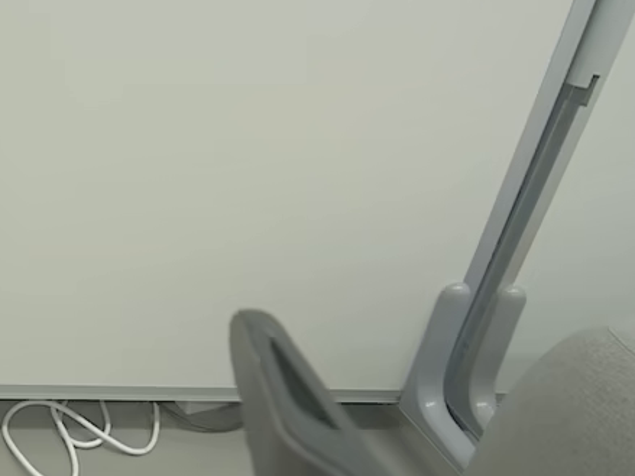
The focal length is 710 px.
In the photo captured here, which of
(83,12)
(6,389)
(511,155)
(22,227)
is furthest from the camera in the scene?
(511,155)

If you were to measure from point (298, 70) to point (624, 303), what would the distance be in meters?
0.580

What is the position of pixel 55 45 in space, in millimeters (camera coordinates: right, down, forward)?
(-238, -182, 630)

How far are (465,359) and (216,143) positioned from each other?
471mm

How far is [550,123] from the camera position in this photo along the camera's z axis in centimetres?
89.2

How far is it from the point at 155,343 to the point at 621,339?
455 millimetres

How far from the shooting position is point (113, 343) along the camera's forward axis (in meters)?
0.786

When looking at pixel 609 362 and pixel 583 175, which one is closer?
pixel 609 362

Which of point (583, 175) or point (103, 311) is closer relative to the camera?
point (103, 311)

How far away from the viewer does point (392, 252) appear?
879 millimetres

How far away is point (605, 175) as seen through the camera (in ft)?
3.102

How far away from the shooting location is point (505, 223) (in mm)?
933

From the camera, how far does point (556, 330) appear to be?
40.95 inches

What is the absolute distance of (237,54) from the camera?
0.705m

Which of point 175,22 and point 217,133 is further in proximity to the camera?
point 217,133

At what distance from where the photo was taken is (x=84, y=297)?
747 mm

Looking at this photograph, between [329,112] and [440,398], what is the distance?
1.426 ft

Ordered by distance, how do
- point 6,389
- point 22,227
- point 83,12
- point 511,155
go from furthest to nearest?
point 511,155 > point 6,389 > point 22,227 > point 83,12

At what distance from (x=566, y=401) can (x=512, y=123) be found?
0.337 m

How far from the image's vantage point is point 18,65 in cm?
62.3

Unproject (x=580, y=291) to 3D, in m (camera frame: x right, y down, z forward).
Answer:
(0.330, 0.072, 1.023)

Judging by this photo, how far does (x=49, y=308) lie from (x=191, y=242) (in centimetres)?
17.5

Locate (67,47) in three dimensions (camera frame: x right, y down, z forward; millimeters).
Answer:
(-229, -181, 635)
